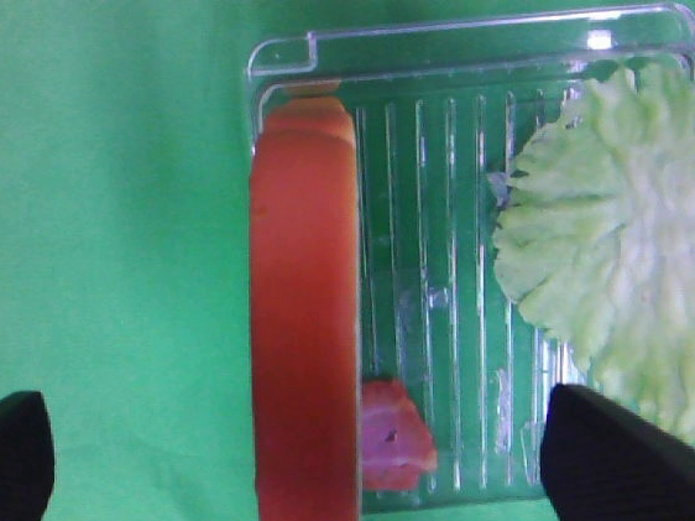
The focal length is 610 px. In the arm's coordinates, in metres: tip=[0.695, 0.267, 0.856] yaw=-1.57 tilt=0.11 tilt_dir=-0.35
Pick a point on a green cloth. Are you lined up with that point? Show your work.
Green cloth: pixel (78, 154)
Going straight down, the gripper lands at: (296, 430)
Error right in the image ≈ -0.075 m
Error up in the image ≈ 0.043 m
Image right, in the arm's axes = (cos(yaw), sin(yaw)) = (cos(-1.57), sin(-1.57)) = (0.001, -1.000)
Image up, in the arm's axes = (-sin(yaw), cos(yaw)) = (1.000, 0.001)
Move = error right * image right + error up * image up = -0.075 * (0.001, -1.000) + 0.043 * (1.000, 0.001) = (0.043, 0.075) m
Goal = tip + move = (0.695, 0.267) + (0.043, 0.075) = (0.738, 0.342) m
Distance to move = sqrt(0.043^2 + 0.075^2) = 0.086 m
Lined up (within 0.02 m)? 0.086 >= 0.02, so no
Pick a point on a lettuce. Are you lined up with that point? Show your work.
Lettuce: pixel (594, 235)
Going straight down, the gripper lands at: (296, 430)
Error right in the image ≈ 0.113 m
Error up in the image ≈ 0.018 m
Image right, in the arm's axes = (cos(yaw), sin(yaw)) = (cos(-1.57), sin(-1.57)) = (0.001, -1.000)
Image up, in the arm's axes = (-sin(yaw), cos(yaw)) = (1.000, 0.001)
Move = error right * image right + error up * image up = 0.113 * (0.001, -1.000) + 0.018 * (1.000, 0.001) = (0.018, -0.113) m
Goal = tip + move = (0.695, 0.267) + (0.018, -0.113) = (0.713, 0.154) m
Distance to move = sqrt(0.018^2 + (-0.113)^2) = 0.114 m
Lined up (within 0.02 m)? 0.114 >= 0.02, so no
